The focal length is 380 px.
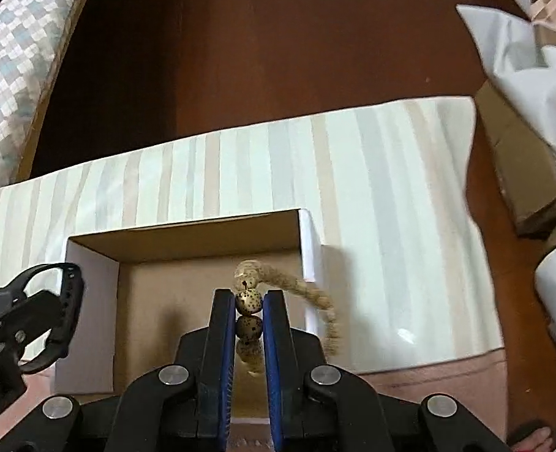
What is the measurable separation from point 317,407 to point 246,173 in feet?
0.840

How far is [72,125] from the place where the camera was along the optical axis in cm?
103.4

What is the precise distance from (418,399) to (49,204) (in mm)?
395

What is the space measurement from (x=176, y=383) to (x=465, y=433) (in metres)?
0.060

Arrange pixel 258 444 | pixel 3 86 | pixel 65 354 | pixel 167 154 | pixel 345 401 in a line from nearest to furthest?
pixel 345 401 < pixel 65 354 < pixel 258 444 < pixel 167 154 < pixel 3 86

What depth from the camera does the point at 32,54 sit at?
507mm

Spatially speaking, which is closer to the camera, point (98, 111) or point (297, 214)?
point (297, 214)

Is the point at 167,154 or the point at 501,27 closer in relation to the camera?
the point at 167,154

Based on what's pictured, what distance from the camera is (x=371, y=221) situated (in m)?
0.277

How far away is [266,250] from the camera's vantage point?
279 mm

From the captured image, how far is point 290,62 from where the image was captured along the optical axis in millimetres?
926

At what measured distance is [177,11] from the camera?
1.123 metres

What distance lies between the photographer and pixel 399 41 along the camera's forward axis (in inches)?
34.45

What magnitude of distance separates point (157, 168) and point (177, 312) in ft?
0.450

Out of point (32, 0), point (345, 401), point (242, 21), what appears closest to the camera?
point (345, 401)

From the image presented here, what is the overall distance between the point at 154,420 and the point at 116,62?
1.296m

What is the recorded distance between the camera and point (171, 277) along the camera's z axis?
0.968ft

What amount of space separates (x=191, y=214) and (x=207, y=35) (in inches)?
36.78

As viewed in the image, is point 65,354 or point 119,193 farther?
point 119,193

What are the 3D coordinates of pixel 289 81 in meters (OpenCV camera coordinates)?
(0.032, -0.364, 0.903)

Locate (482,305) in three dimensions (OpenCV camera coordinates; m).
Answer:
(0.154, 0.061, 0.249)

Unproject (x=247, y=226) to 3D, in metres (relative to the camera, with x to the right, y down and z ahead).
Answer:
(-0.019, 0.000, 0.234)

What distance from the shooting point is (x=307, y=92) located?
0.880 m
